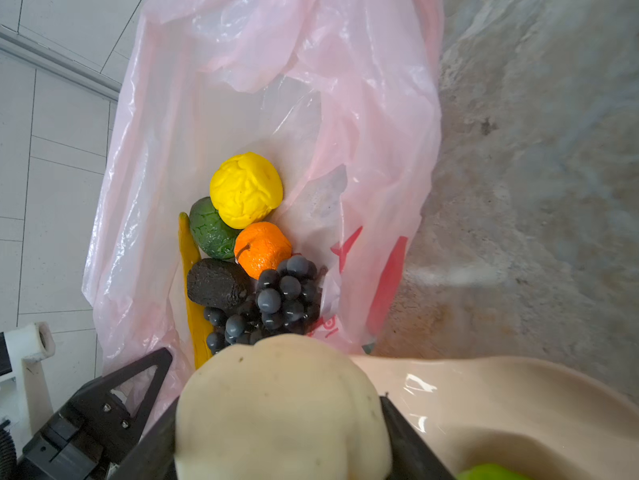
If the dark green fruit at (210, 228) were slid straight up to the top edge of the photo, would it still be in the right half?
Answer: no
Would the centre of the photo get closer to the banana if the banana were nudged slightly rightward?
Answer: yes
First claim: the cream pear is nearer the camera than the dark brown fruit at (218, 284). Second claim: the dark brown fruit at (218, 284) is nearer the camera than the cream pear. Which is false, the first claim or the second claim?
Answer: the second claim
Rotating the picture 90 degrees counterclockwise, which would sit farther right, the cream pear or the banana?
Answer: the cream pear
